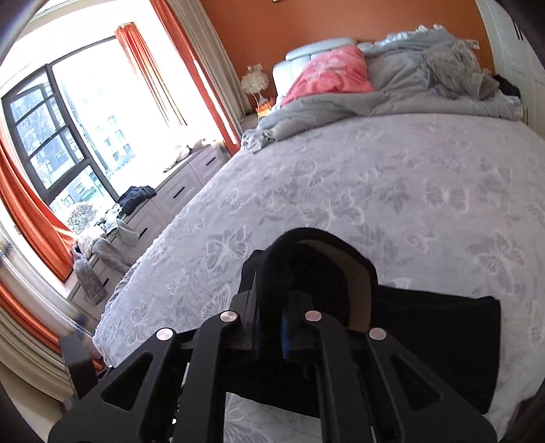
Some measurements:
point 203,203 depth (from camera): 29 in
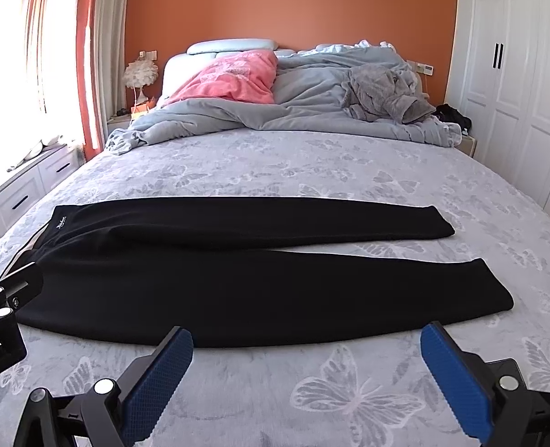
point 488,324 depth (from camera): 12 in
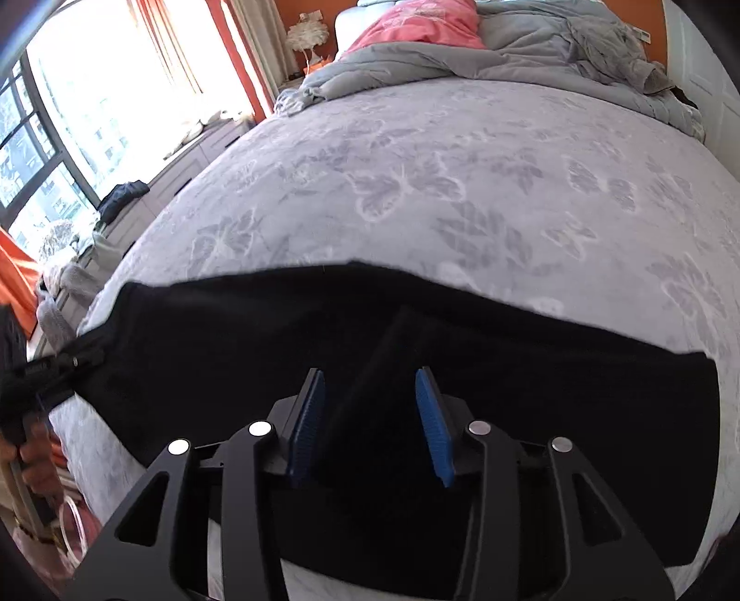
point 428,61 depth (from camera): 26 in
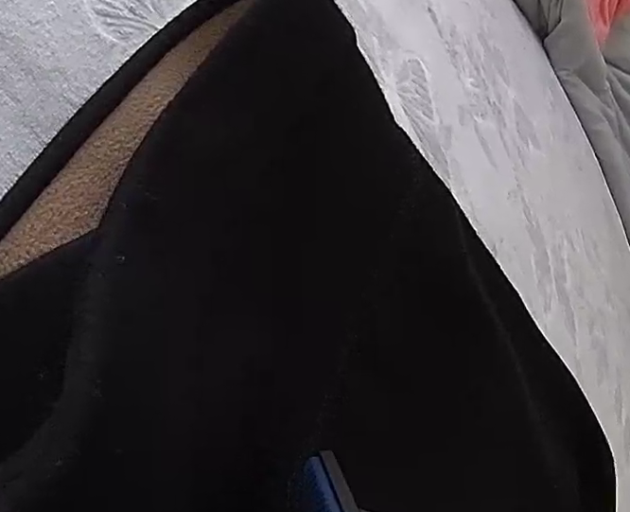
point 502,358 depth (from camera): 10 in
